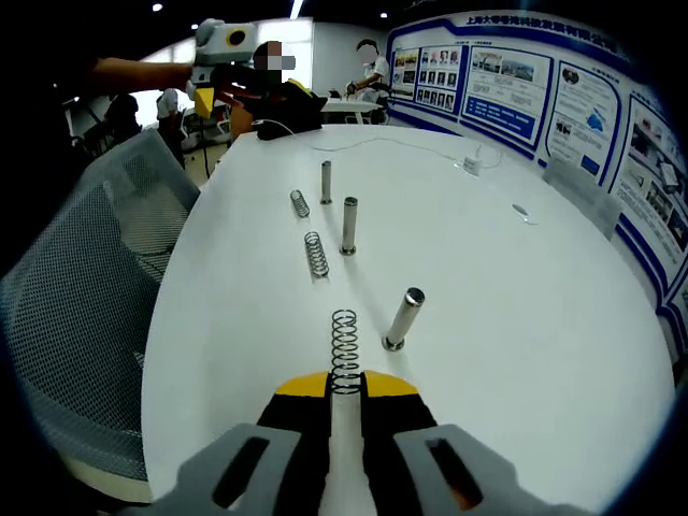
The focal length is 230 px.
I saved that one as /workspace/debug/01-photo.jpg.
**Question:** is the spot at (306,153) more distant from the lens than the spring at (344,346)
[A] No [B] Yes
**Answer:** [B]

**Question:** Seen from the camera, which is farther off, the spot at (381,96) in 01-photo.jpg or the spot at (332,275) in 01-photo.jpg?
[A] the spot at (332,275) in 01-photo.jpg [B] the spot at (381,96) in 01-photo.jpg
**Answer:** [B]

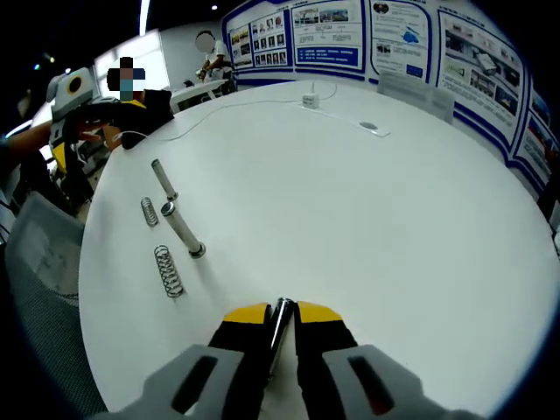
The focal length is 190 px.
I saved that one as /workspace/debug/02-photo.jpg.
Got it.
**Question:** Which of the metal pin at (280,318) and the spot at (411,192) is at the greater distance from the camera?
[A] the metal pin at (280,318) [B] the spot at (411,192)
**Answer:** [B]

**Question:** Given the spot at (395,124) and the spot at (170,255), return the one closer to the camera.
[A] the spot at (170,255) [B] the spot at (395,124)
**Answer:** [A]

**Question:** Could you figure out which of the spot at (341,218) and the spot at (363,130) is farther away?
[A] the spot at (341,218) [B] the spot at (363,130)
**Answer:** [B]

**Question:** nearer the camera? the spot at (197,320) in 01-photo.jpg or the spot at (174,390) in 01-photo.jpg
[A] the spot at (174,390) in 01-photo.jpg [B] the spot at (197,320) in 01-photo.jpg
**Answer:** [A]

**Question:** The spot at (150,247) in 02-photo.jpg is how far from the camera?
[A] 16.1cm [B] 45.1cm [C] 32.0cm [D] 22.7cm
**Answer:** [A]

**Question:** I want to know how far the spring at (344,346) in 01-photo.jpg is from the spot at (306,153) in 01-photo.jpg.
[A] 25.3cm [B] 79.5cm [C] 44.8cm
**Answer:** [C]

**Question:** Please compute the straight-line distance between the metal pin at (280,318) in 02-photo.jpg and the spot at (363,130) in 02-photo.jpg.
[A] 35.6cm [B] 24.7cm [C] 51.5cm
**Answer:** [A]

